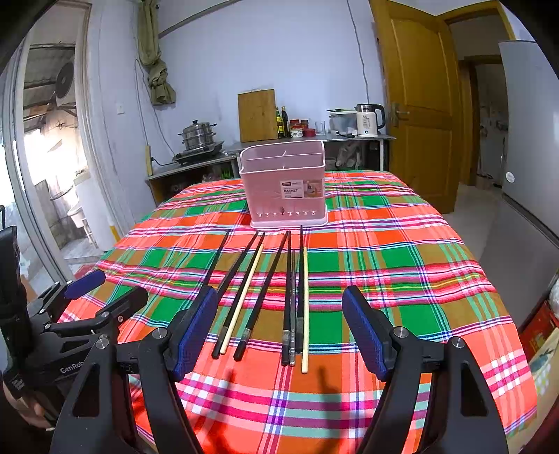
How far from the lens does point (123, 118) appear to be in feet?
3.495

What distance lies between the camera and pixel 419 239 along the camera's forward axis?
0.292 metres

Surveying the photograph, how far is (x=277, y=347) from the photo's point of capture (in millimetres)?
195

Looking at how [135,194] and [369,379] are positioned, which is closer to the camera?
[369,379]

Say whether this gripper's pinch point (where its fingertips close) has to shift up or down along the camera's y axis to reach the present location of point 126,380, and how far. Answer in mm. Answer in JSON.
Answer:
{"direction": "down", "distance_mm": 26}

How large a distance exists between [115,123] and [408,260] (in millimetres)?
1687

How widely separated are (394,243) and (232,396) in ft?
0.968

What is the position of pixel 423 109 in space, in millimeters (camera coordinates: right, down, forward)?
(1151, -982, 1185)

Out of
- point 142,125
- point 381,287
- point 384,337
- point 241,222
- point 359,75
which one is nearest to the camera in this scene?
point 384,337

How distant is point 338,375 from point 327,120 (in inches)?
73.78

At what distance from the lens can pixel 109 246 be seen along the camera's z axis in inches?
64.31

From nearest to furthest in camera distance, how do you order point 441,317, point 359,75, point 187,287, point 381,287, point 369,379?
point 369,379, point 441,317, point 381,287, point 187,287, point 359,75

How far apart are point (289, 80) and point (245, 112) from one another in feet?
1.539

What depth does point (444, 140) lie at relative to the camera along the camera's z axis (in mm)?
1294

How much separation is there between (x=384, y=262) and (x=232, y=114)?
181.3cm

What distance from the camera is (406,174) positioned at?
1.474 m

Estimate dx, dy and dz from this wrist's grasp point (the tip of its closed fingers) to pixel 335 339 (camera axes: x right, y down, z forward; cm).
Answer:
(5.6, 6.8, 6.1)

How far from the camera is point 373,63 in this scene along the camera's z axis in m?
1.300

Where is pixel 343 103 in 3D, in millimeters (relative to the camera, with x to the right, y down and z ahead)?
(565, -1122, 1539)

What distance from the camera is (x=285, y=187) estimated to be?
361 millimetres

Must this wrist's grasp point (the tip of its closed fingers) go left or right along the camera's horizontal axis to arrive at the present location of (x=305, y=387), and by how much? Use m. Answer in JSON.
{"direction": "right", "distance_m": 0.023}

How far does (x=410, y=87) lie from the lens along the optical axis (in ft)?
3.638

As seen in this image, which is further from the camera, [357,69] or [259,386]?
[357,69]

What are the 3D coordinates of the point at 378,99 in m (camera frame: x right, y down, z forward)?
(0.899, -1.207, 1.486)

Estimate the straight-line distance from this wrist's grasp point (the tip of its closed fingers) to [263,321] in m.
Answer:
0.116

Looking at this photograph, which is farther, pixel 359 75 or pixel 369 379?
pixel 359 75

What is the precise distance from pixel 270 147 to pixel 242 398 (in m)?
0.418
